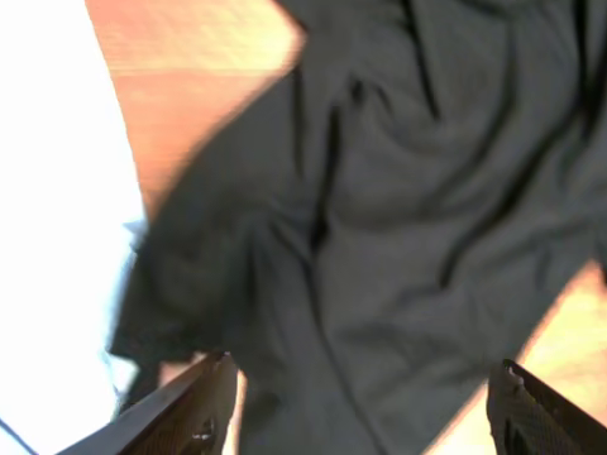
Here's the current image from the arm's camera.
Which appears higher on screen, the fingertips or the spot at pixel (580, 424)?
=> the fingertips
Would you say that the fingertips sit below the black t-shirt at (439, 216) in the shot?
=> yes
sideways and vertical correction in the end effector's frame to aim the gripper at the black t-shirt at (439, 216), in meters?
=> right: 0.065 m and down: 0.077 m
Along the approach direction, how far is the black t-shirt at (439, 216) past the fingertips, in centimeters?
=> 25.8 cm
